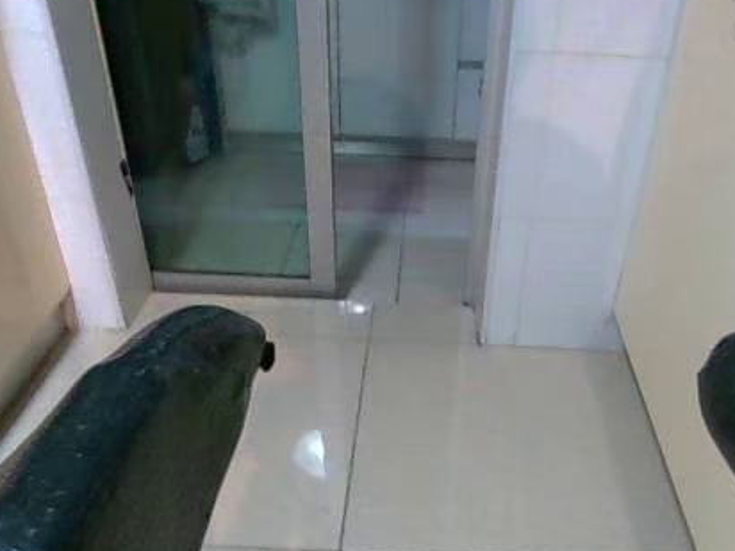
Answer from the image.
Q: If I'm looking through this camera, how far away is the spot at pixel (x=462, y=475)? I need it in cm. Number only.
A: 106.4
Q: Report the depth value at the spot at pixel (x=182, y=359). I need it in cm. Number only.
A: 8.1
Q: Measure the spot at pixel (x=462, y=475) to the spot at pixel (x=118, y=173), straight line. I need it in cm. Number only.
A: 77.6
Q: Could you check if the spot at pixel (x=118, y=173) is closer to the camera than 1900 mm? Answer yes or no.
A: yes
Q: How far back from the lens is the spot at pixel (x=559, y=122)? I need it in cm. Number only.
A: 105.7
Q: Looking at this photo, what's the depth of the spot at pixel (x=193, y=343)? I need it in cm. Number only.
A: 8.6
